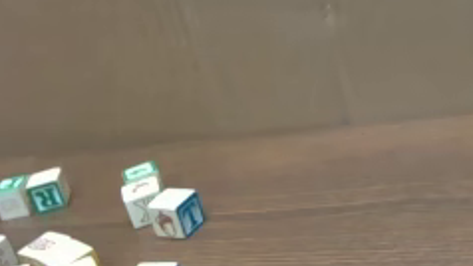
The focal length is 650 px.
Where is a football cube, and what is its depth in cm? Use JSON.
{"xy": [177, 211], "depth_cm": 50.7}
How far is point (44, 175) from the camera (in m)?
0.617
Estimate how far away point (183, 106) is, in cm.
70.2
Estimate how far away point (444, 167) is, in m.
0.535
